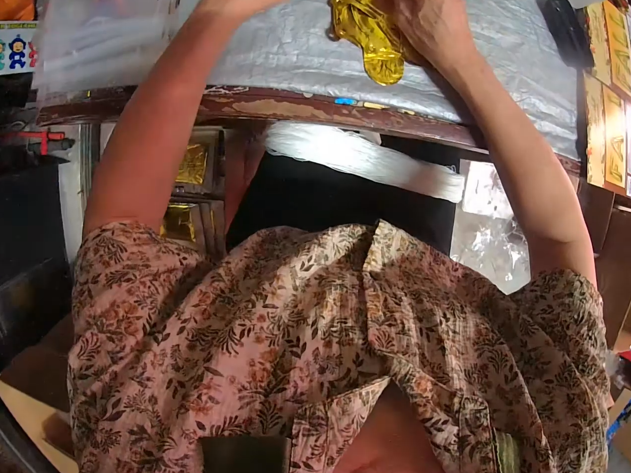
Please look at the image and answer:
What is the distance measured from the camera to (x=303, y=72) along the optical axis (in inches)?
10.53

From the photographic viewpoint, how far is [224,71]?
26.3 cm

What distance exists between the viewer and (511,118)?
0.233 metres

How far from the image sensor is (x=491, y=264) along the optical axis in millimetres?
1152

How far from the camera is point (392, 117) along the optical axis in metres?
0.275

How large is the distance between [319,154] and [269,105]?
19.4 cm

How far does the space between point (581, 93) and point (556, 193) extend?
8.96 inches

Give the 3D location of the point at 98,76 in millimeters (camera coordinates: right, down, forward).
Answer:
(-252, -183, 252)

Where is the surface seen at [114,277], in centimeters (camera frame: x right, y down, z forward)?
(-14.7, 3.2, 19.0)

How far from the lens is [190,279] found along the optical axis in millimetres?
272

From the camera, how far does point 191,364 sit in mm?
182

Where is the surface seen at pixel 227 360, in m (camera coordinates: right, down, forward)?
(-0.056, 0.080, 0.180)

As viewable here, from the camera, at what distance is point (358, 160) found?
1.534 feet

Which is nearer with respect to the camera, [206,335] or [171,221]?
[206,335]

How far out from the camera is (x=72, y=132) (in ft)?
2.654

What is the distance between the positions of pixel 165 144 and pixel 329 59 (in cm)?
17.8

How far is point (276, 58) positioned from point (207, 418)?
30.8cm

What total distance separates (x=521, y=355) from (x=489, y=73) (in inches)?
10.71

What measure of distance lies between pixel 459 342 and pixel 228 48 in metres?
0.352
